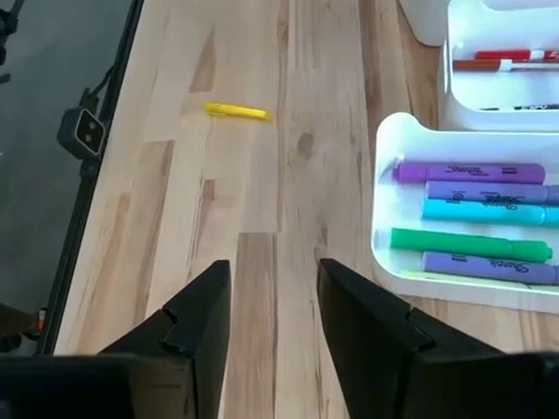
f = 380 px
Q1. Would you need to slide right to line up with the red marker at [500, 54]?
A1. yes

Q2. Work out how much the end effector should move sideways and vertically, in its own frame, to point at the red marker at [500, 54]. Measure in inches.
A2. right: 9.8 inches, up: 2.7 inches

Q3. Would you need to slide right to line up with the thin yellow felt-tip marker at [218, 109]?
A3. no

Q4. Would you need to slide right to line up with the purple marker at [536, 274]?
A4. yes

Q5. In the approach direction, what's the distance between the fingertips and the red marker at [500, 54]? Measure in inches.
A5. 12.4 inches

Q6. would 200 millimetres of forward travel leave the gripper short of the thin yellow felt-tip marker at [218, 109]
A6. yes

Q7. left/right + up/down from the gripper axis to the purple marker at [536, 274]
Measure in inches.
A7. right: 8.4 inches, down: 3.6 inches

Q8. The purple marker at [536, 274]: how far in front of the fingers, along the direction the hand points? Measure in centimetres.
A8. 15.6 centimetres

